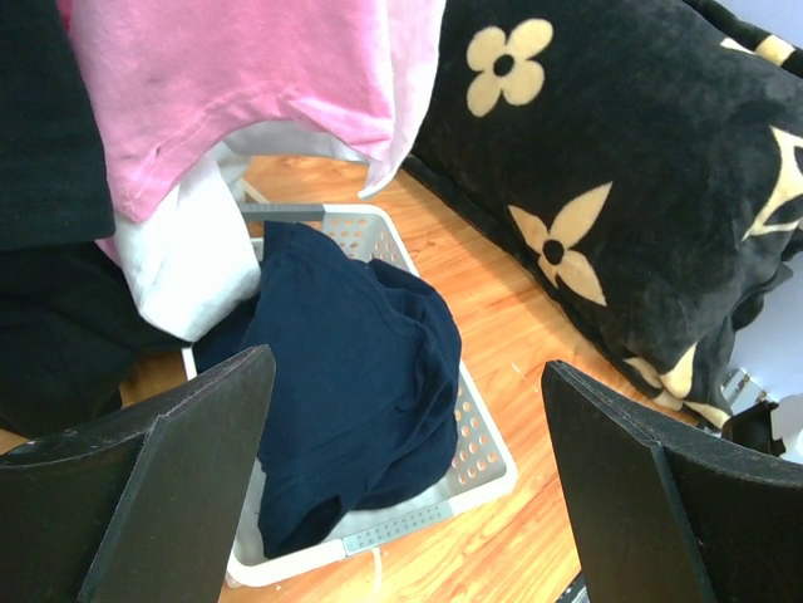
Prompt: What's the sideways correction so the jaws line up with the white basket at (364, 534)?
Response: Left 1in

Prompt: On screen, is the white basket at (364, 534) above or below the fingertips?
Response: Below

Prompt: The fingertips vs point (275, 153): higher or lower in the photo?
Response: Lower

